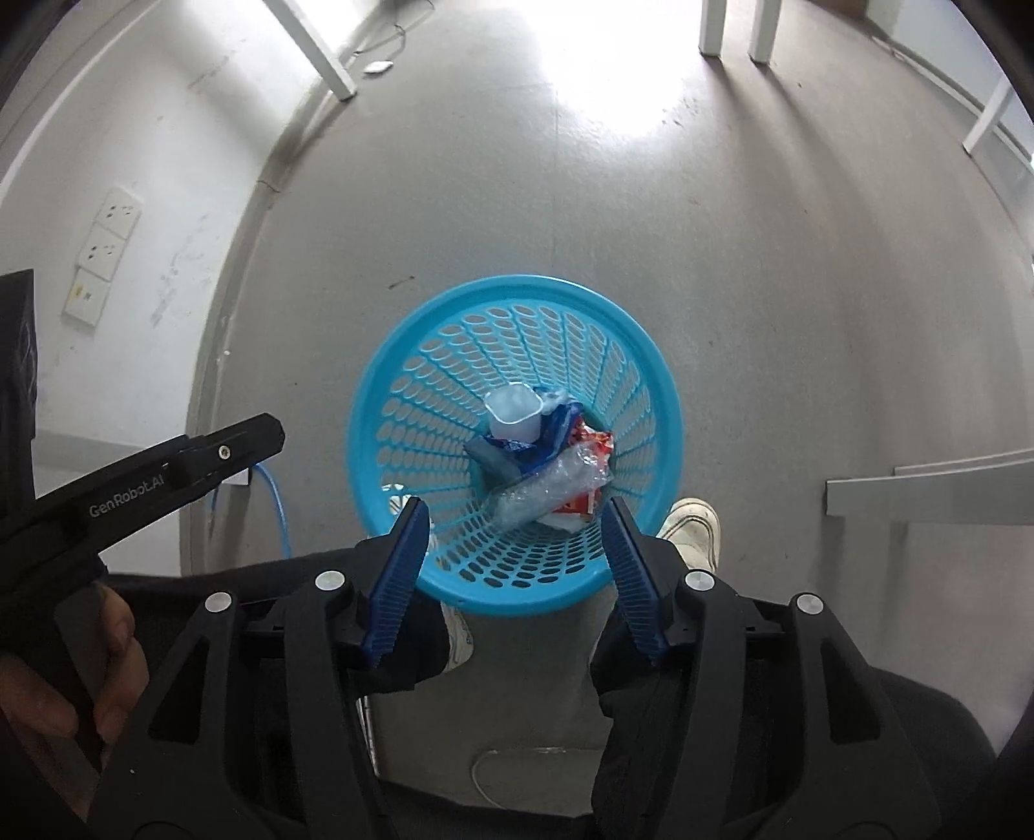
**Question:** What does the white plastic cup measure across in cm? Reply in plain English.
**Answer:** Probably around 6.5 centimetres.

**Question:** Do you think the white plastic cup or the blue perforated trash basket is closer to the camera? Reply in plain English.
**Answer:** The blue perforated trash basket.

